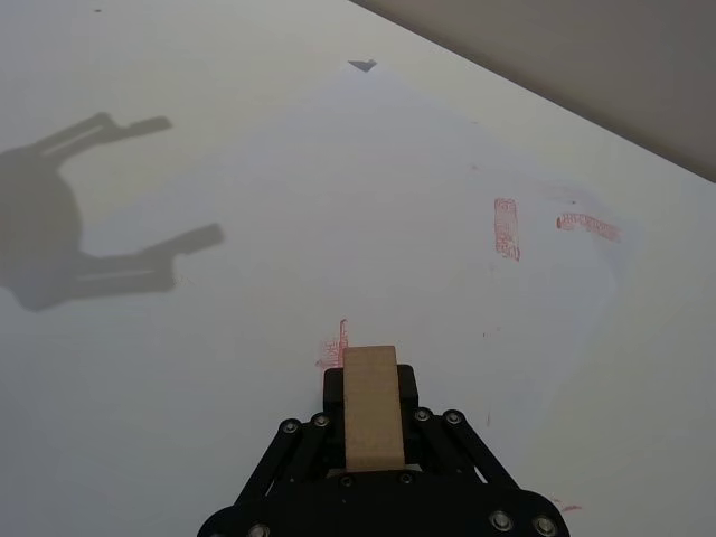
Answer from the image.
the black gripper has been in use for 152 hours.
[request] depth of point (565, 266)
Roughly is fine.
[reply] 22 cm
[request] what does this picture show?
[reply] it shows a black gripper holding a wooden block above a white surface with some red printed marks on it.
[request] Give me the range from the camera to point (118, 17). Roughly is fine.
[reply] 29 cm
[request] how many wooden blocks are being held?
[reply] just one
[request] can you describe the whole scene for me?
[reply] a black robot gripper is holding a light wooden block over a pale white surface. there are a few red ink-like marks on the surface, and a grey shadow of a gripper falls across the left side.
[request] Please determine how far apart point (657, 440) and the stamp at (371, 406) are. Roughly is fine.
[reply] 13 cm
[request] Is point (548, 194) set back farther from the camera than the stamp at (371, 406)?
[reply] yes
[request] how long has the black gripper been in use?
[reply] 152 hours
